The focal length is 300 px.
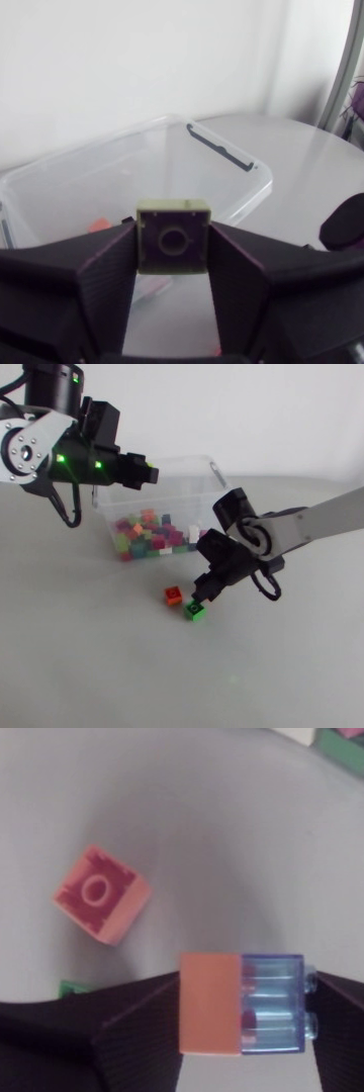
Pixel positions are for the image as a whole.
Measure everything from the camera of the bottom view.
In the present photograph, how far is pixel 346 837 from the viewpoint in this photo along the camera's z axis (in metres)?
0.130

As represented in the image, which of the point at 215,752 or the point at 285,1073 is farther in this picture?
the point at 215,752

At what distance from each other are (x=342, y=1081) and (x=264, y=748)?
0.173 metres

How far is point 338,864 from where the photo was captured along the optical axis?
0.128m

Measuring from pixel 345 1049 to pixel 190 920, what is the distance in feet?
0.276

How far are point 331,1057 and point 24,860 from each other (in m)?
0.185

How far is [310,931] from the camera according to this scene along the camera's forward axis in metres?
0.122

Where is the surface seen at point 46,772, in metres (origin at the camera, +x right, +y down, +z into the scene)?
(-0.104, -0.095, 0.186)

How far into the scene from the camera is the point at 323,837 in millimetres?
133

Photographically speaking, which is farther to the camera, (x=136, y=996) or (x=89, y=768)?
(x=89, y=768)

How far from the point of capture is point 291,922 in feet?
0.410

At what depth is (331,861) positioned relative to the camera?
129 mm

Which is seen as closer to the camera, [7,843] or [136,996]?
[136,996]

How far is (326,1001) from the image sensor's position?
0.089 metres

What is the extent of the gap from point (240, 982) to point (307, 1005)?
0.093 feet

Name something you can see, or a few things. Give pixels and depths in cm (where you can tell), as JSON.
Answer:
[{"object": "green brick", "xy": [75, 988]}, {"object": "red brick", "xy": [102, 894], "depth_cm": 12.7}]

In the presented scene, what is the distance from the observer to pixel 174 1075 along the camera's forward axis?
0.104 m

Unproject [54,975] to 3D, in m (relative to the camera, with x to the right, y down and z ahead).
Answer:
(-0.066, 0.033, 0.141)
